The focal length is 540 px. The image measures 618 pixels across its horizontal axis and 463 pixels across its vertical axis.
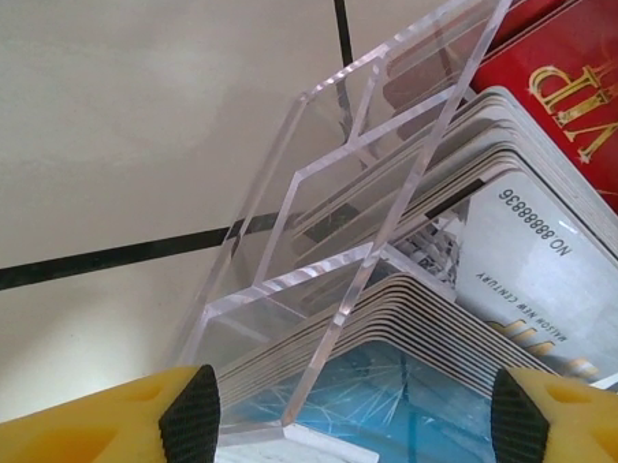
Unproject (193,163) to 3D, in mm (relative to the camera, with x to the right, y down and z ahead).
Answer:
(-27, -16, 128)

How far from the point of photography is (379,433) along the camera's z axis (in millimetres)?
100

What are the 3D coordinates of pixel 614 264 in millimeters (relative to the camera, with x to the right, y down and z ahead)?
(62, 7, 106)

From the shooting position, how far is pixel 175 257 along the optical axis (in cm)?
12.6

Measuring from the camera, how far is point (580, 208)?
0.336ft

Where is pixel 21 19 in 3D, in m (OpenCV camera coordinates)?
(-0.057, -0.042, 0.108)

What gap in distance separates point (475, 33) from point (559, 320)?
2.47 inches

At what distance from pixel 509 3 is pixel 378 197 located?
0.146ft

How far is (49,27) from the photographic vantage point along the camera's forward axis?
11.0 cm

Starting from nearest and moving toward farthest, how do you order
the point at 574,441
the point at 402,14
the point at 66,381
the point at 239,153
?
the point at 574,441, the point at 66,381, the point at 239,153, the point at 402,14

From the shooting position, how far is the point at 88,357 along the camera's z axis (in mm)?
115

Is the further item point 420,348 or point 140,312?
point 140,312

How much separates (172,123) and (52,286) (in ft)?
0.141

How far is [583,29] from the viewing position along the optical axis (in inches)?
3.73

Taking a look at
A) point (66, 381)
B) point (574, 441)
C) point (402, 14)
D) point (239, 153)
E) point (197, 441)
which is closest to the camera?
point (574, 441)

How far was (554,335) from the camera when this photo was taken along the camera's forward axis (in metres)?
0.116

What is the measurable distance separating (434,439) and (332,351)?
0.031 metres

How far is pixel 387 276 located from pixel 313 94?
71 millimetres

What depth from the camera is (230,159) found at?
13.4cm

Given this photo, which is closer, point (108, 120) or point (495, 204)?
point (495, 204)

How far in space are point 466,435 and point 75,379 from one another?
7.9cm

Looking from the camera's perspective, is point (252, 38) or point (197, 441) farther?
point (252, 38)

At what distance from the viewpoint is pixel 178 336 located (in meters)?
0.126
